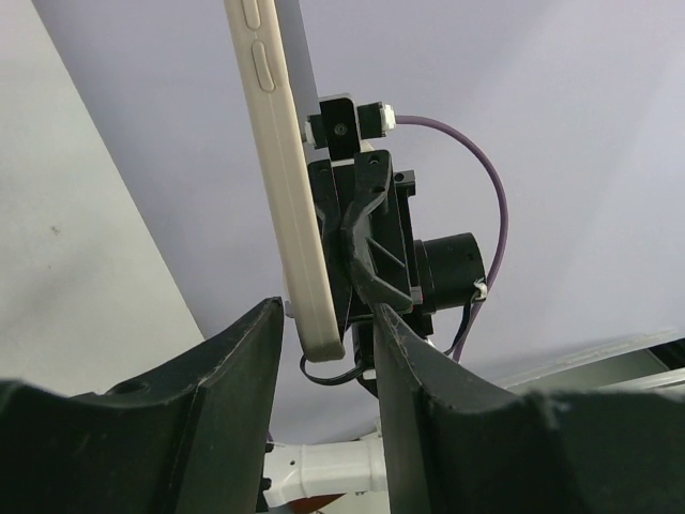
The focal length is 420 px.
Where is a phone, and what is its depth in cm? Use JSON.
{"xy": [253, 20], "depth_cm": 9.6}
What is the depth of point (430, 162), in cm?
73.4
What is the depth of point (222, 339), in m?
0.104
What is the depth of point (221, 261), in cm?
78.3
